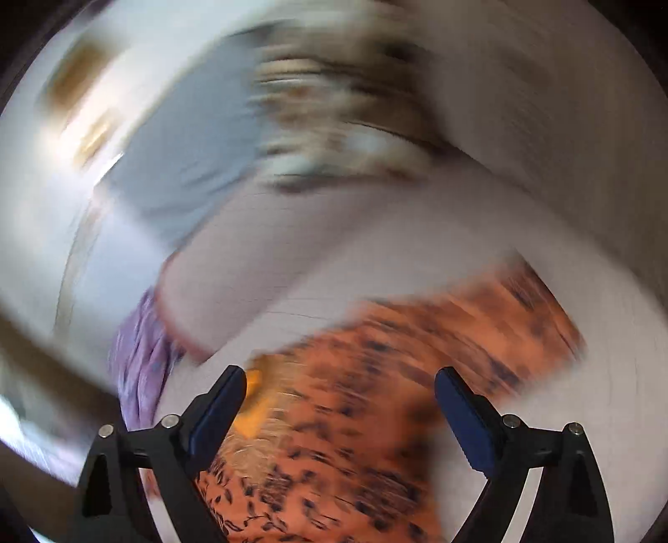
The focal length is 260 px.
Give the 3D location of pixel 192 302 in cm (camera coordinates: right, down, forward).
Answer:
(-34.0, 1.9, 53.5)

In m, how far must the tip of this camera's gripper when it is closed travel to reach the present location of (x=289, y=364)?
0.244

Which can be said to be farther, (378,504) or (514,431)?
(378,504)

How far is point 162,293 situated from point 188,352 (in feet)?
0.569

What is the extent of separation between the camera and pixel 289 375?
344mm

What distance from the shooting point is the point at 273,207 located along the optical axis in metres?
0.471

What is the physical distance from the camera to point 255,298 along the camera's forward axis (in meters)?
0.540

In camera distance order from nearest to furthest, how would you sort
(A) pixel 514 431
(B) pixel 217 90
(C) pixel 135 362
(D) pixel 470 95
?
(A) pixel 514 431, (D) pixel 470 95, (B) pixel 217 90, (C) pixel 135 362

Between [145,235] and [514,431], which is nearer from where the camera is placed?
[514,431]

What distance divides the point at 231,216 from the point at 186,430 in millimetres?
507

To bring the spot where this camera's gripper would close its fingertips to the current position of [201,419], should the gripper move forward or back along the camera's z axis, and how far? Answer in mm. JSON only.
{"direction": "back", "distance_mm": 57}

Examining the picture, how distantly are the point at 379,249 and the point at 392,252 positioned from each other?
29 mm

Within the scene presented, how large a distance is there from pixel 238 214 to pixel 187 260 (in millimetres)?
172

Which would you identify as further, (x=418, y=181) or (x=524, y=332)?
(x=418, y=181)

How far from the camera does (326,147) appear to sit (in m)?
0.411

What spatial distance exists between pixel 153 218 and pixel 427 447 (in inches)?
29.22

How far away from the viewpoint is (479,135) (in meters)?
0.294

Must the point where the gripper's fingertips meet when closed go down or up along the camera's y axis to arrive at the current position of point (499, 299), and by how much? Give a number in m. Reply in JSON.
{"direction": "up", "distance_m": 0.032}

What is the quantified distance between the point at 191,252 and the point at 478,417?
0.611m

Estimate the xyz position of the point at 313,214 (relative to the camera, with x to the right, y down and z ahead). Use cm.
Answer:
(-4.7, -15.1, 47.4)

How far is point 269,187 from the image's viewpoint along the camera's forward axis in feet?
1.535

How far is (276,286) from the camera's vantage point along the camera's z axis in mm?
532

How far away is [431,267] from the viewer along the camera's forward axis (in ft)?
1.057

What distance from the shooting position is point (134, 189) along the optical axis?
0.485m

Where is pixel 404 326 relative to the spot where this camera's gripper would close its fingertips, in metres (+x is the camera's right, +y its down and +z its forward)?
(0.064, -0.005, 0.115)

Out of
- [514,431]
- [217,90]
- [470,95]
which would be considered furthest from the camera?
[217,90]

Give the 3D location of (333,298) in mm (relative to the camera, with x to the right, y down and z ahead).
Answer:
(-7, 8, 403)
